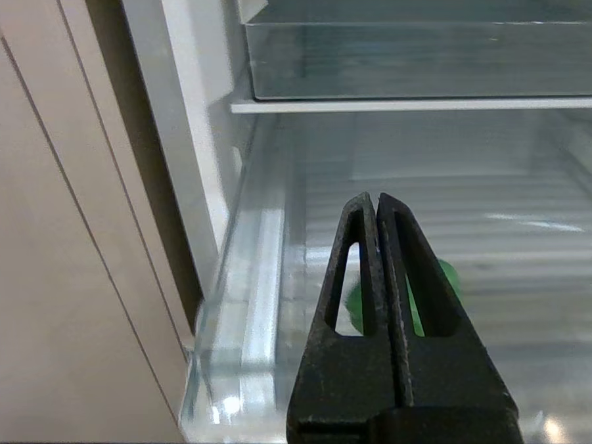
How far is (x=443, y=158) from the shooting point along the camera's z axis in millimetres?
484

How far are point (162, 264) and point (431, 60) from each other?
30.8 cm

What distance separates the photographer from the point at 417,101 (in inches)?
13.35

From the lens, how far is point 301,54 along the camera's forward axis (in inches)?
12.95

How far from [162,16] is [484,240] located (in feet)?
1.132

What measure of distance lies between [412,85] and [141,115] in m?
0.219

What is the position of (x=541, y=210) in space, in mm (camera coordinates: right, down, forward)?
(267, -13, 434)

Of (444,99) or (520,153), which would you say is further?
(520,153)

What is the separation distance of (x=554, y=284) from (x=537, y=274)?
0.69 inches

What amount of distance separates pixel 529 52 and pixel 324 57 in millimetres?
166

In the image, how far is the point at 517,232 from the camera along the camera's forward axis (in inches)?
16.48

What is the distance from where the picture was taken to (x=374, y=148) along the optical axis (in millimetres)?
488

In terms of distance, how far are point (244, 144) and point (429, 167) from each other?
22.7cm

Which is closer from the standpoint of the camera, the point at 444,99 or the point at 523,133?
the point at 444,99

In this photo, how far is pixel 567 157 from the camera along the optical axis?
1.552 feet

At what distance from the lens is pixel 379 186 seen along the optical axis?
49.1 cm

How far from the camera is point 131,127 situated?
1.145 ft

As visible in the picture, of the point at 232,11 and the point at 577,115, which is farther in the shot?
the point at 577,115

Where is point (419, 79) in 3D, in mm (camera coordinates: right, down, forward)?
(100, -116, 334)

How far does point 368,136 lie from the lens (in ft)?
1.593

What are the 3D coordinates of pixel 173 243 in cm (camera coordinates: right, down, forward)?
(-11.8, 2.1, 42.4)
